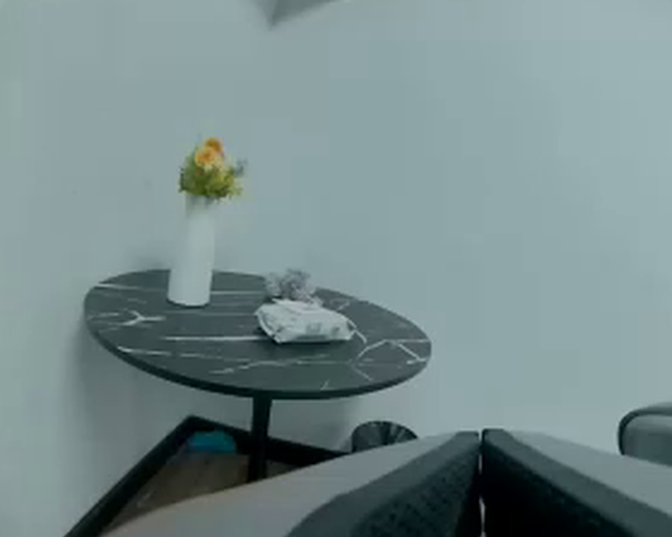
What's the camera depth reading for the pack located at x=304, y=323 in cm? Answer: 75.6 cm
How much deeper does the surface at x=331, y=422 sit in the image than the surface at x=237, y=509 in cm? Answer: 127.8 cm
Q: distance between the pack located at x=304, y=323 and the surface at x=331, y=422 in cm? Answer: 75.1 cm
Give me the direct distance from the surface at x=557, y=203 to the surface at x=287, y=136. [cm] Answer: 101.2 cm
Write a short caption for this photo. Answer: Round dark marble-patterned table with flower vase
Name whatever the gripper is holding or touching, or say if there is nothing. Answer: Nothing
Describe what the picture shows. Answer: A round black table with white marble-like veins stands by a pale wall, holding a white vase of yellow and orange flowers, a soft white pack and a small greyish cluster, with gripper fingers in the foreground.
